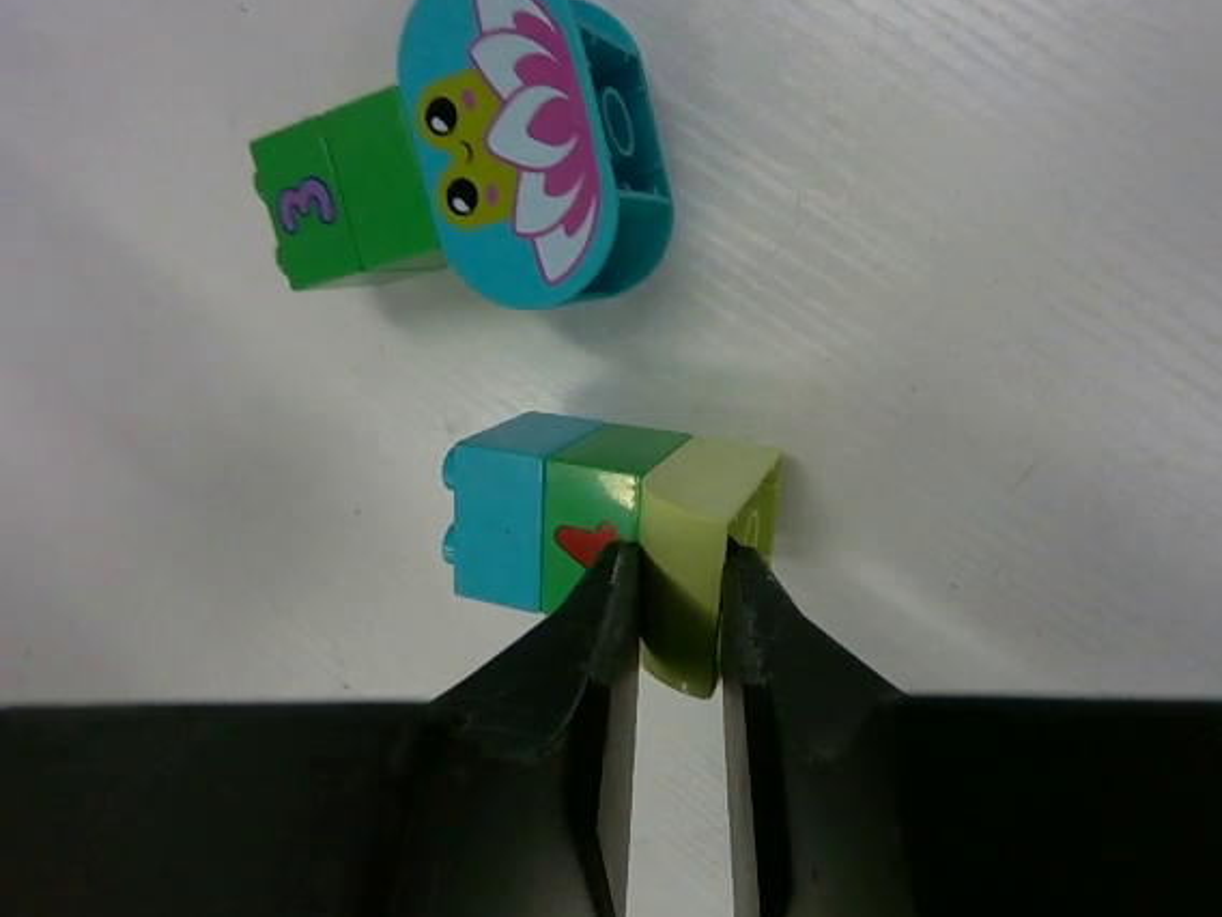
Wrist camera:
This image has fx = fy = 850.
The actual length of the green brick located at (366, 130) is close to 33 mm.
From the green brick located at (366, 130) to the cyan oval plate located at (495, 80) it is 30 mm.
